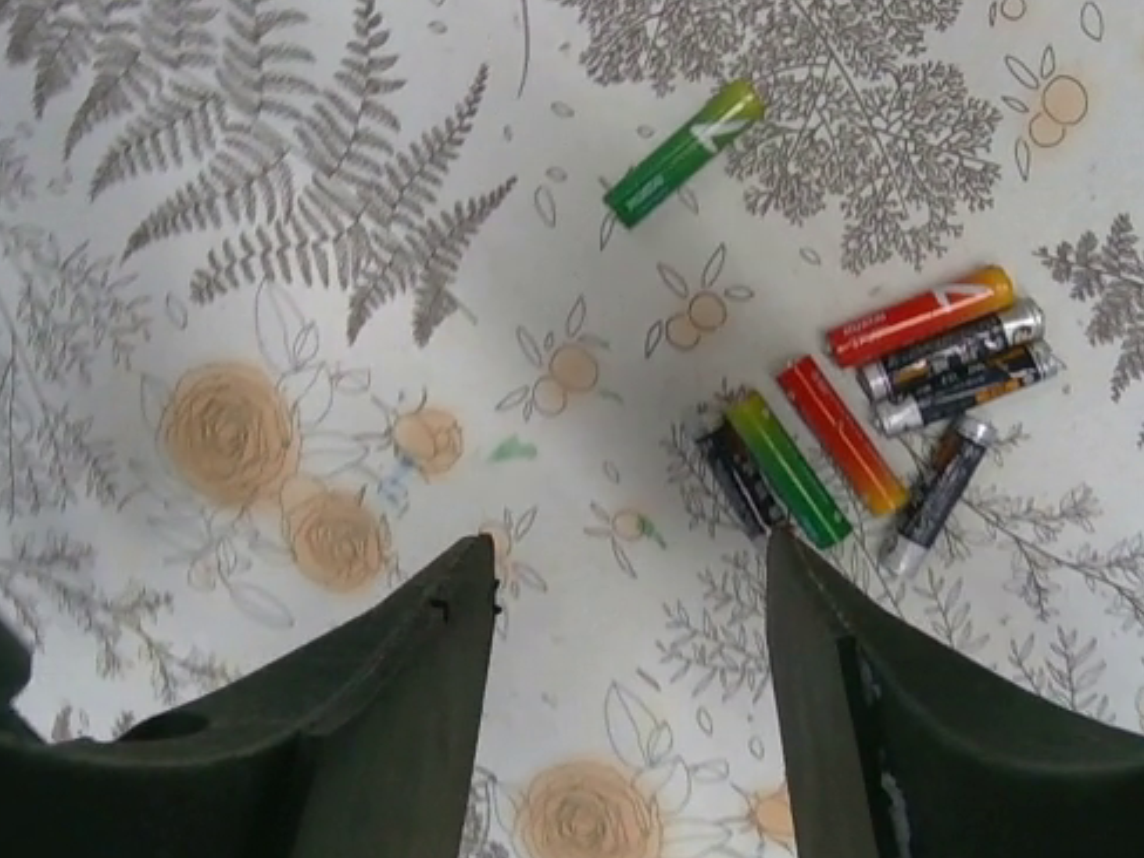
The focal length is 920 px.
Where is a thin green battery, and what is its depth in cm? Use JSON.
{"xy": [734, 111], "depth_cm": 21.2}
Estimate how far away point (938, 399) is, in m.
0.217
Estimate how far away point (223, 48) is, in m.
0.234
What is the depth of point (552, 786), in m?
0.255
